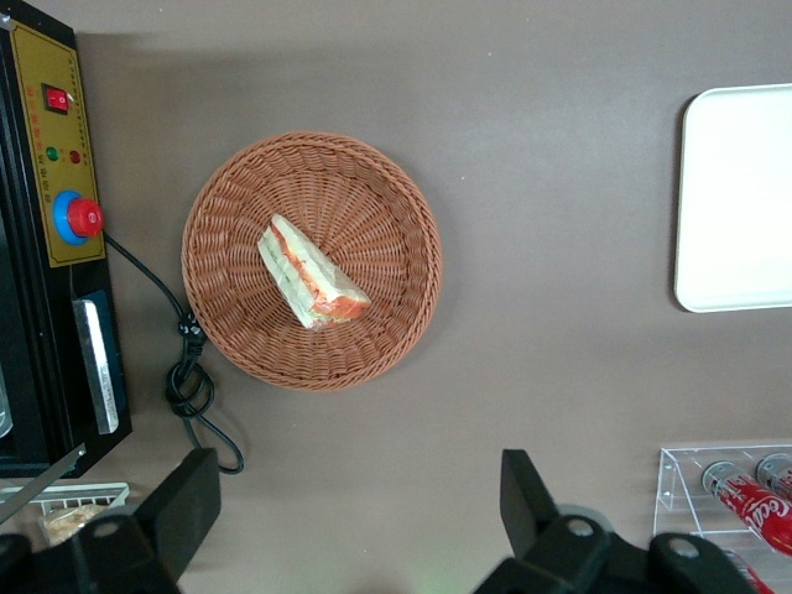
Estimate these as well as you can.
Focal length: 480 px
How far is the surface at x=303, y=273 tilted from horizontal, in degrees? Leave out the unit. 42
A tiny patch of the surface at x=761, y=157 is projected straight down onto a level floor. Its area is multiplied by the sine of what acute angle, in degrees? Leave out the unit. 89
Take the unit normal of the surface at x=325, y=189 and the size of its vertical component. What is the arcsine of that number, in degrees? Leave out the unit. 86
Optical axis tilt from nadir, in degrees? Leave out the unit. 11
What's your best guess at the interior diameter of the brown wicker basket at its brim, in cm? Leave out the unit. 27
